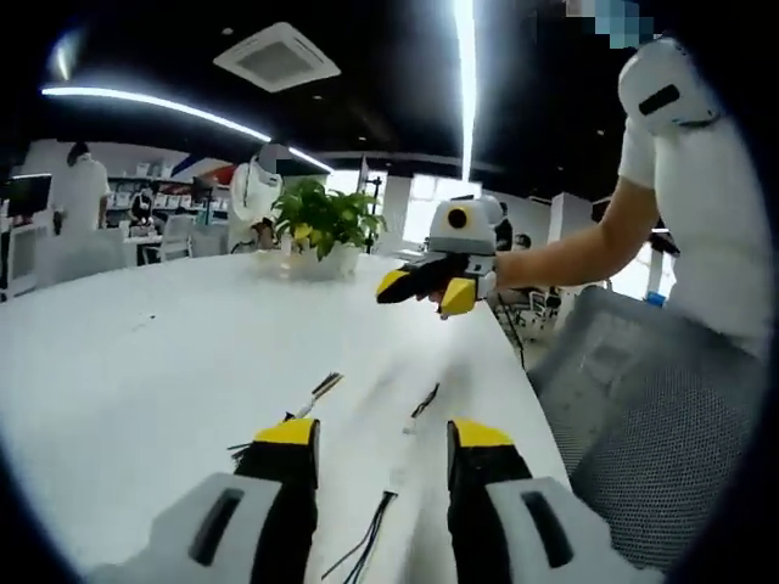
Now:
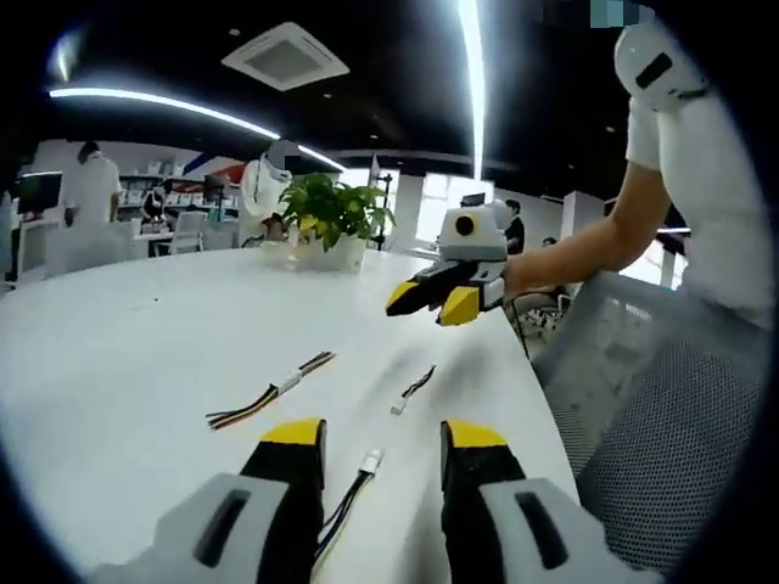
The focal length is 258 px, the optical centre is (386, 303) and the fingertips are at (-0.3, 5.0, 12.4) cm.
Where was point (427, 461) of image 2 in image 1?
[433, 466]
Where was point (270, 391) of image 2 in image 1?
[286, 418]
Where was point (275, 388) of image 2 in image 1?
[292, 416]
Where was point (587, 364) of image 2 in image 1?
[580, 375]
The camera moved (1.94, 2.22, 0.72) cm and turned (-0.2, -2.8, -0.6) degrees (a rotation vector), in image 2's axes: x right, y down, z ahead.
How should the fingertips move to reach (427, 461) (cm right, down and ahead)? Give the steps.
Same point in image 1: (433, 466)
Lens distortion: too large to triangulate
Depth ≈ 15.0 cm
Right of the camera ≈ 2.8 cm
Down from the camera ≈ 10.8 cm
Offset = (right, down, depth) − fingertips = (2.8, 10.8, 15.0) − (-0.3, 5.0, 12.4) = (3.1, 5.8, 2.6) cm
Between the fingers? no
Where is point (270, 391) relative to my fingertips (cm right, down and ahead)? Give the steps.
Same point in image 1: (286, 418)
Lens distortion: large, but it has little effect on this depth
Corrected for the turn = (286, 418) rotated by (0.2, 2.8, 0.6) degrees = (299, 414)
Disparity in x = 299 − 270 = 29 px
Pixels from centre = 299 − 386 = -87 px
Depth = (focal length × move right − pixels from centre × move ahead) / disparity = (258 × 1.94 − (-87) × 0.72) / 29 = (500.52 − (-62.64)) / 29 = 563.16 / 29 = 19.4 cm
Right of the camera ≈ -9.8 cm
Down from the camera ≈ 7.5 cm
Offset = (right, down, depth) − fingertips = (-9.8, 7.5, 19.4) − (-0.3, 5.0, 12.4) = (-9.5, 2.5, 7.0) cm
Between the fingers? no
